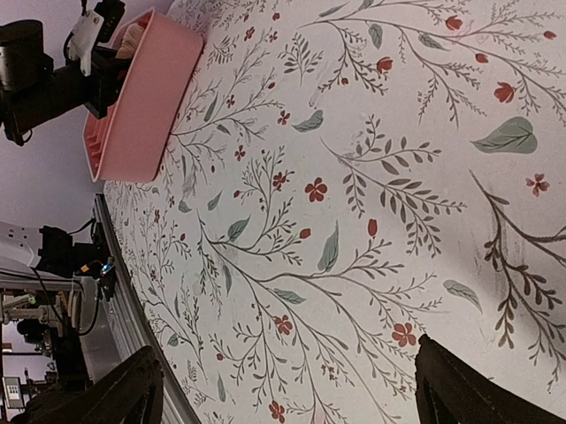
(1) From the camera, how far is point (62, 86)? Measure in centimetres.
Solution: Somewhere near 26.3 cm.
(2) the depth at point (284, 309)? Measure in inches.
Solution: About 8.0 in from the camera.
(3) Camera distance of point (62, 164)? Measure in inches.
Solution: Maybe 23.4 in.
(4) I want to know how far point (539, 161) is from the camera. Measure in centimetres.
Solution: Its depth is about 10.4 cm.
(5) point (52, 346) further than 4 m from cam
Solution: No
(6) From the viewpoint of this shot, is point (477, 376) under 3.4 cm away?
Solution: No
